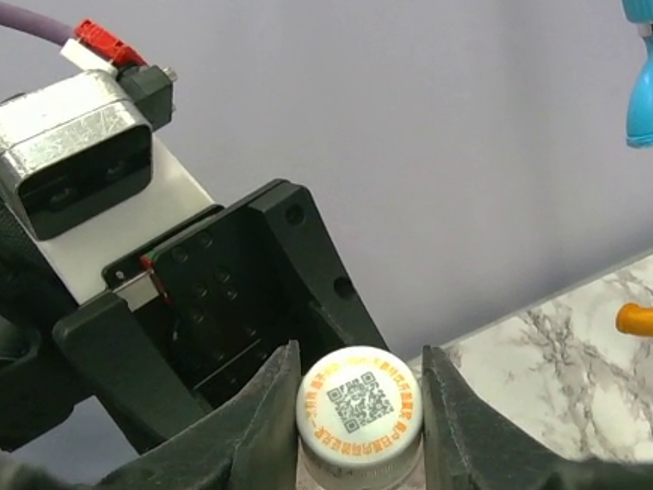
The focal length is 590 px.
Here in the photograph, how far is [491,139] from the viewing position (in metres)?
0.660

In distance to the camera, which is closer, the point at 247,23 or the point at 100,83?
the point at 100,83

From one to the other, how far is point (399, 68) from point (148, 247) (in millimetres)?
443

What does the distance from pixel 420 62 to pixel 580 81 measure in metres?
0.197

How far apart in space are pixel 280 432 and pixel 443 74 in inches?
22.42

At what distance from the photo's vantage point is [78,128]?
0.172 m

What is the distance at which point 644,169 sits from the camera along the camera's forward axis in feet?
2.412

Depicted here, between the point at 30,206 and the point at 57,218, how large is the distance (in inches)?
0.58

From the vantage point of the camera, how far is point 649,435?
57.0cm

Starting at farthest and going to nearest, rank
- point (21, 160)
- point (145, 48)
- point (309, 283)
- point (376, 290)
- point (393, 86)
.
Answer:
point (376, 290), point (393, 86), point (145, 48), point (309, 283), point (21, 160)

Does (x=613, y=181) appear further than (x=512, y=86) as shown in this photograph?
Yes

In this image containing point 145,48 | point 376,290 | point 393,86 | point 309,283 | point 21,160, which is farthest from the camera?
point 376,290

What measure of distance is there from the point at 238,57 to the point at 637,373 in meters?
0.539

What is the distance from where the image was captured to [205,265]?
0.699ft

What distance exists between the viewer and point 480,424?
89 mm

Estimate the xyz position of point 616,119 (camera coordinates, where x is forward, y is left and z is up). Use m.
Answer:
(0.685, -0.349, 0.152)

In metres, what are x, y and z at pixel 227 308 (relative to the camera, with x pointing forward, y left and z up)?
(0.221, 0.036, -0.024)

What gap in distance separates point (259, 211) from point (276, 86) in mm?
395

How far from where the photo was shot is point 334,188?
64.6cm

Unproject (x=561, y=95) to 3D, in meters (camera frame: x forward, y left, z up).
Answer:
(0.652, -0.266, 0.170)

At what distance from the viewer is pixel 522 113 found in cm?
65.2

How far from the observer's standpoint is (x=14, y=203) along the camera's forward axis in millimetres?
176

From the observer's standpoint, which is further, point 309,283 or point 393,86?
point 393,86
